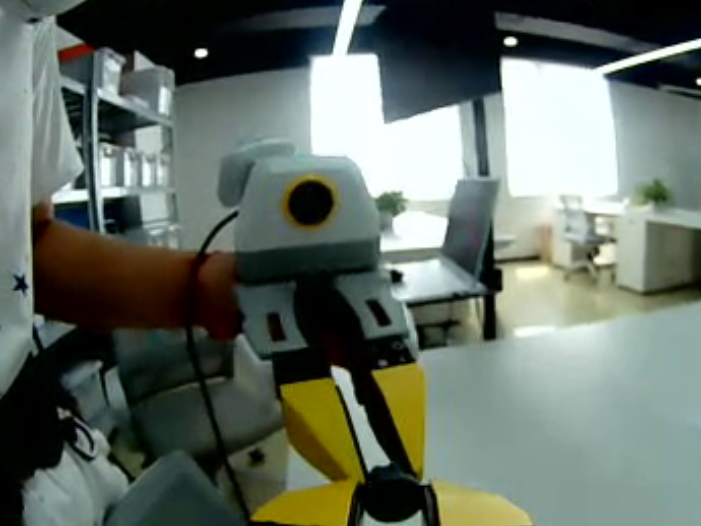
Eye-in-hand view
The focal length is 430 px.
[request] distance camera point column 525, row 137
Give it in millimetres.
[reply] about 4652 mm
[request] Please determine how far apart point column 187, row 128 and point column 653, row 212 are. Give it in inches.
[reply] about 194.5 in
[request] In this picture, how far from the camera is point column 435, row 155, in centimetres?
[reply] about 455.3 cm
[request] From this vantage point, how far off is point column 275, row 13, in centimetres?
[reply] about 334.4 cm
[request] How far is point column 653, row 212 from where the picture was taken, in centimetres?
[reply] about 345.5 cm
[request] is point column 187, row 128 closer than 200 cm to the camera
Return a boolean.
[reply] false
